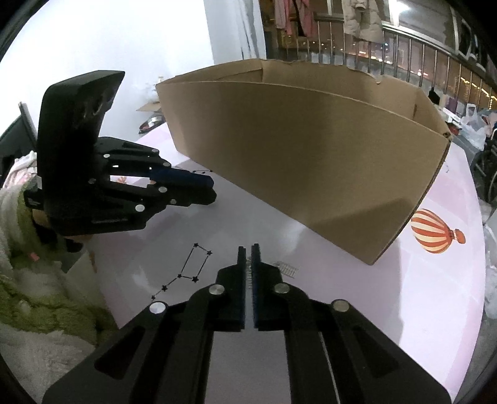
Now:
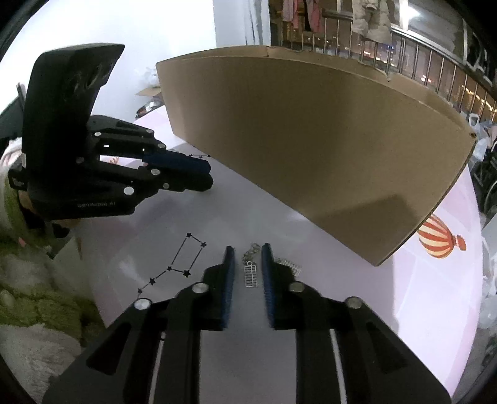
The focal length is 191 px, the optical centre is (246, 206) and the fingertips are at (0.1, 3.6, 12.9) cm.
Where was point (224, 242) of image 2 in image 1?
[231, 248]
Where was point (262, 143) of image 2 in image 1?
[258, 158]
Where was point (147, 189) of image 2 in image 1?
[155, 205]
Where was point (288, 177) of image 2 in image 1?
[282, 188]
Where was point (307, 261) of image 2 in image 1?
[303, 263]
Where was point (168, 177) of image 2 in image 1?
[174, 194]
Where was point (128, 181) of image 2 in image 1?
[138, 198]
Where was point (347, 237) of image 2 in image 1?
[341, 240]
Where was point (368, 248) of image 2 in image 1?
[361, 248]
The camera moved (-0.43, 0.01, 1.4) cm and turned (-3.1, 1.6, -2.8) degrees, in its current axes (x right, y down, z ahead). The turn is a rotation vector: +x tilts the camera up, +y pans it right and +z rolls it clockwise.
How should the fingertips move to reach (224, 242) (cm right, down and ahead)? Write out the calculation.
Same point in image 1: (231, 248)
Lens distortion: small
Without the rotation = (231, 248) rotated by (3.1, -1.6, 2.8) degrees = (224, 236)
Parallax in y = 236 - 242 = -6 px, too small to triangulate
Depth by eye ≈ 14.0 cm
Right of the camera = (x - centre x) · depth / focal length = (224 - 246) · 14.0 / 191 = -1.6 cm
Down from the camera = (y - centre y) · depth / focal length = (242 - 206) · 14.0 / 191 = 2.6 cm
Offset = (right, down, depth) - fingertips = (-1.6, 2.6, 14.0) - (0.1, 3.6, 12.9) = (-1.7, -1.0, 1.1) cm
Between the fingers? maybe
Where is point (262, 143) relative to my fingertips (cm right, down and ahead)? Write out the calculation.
Same point in image 1: (258, 158)
Lens distortion: small
Without the rotation = (258, 158) rotated by (3.1, -1.6, 2.8) degrees = (255, 147)
Parallax in x = 255 - 262 = -7 px, too small to triangulate
Depth by eye ≈ 13.2 cm
Right of the camera ≈ 1.2 cm
Down from the camera ≈ -4.5 cm
Offset = (right, down, depth) - fingertips = (1.2, -4.5, 13.2) - (0.1, 3.6, 12.9) = (1.1, -8.1, 0.3) cm
Between the fingers? no
